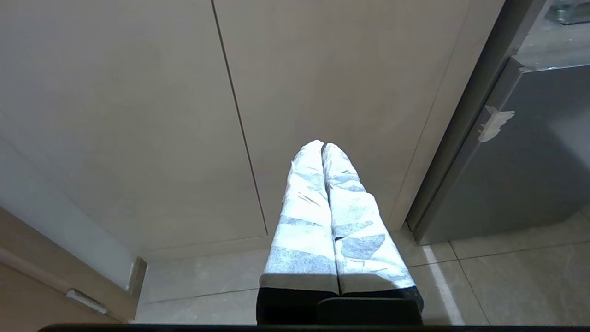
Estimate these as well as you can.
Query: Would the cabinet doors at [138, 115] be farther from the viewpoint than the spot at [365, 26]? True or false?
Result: True.
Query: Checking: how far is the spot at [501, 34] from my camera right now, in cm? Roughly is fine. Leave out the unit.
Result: 61
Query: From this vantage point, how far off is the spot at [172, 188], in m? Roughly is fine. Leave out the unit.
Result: 0.88
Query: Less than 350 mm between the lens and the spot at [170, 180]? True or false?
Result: False.
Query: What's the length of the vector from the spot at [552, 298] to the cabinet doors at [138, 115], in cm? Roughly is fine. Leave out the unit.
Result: 141
